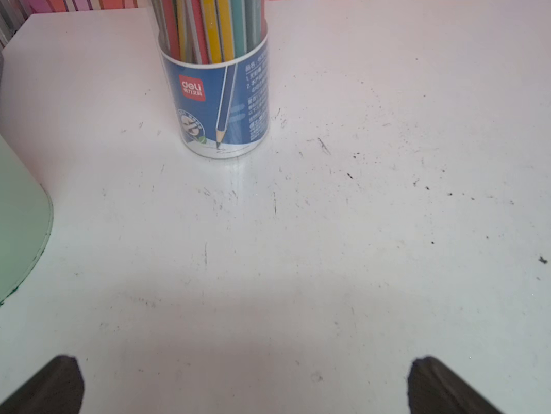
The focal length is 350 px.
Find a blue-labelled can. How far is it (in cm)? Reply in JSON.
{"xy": [218, 92], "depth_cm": 19.2}
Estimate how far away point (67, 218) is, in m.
0.217
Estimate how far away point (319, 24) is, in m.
0.339
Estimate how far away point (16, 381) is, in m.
0.163
